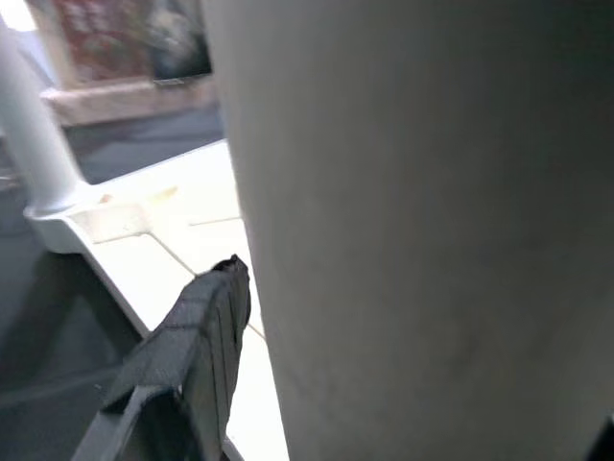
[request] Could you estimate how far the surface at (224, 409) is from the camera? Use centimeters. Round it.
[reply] 7 centimeters from the camera.
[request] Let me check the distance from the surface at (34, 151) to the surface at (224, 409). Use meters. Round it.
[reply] It comes to 0.32 meters.
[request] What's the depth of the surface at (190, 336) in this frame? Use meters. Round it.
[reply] It's 0.07 meters away.
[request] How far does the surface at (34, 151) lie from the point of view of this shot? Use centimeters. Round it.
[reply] Estimated at 30 centimeters.
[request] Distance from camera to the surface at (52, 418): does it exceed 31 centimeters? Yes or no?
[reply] No
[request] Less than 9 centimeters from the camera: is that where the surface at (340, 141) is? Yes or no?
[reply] Yes
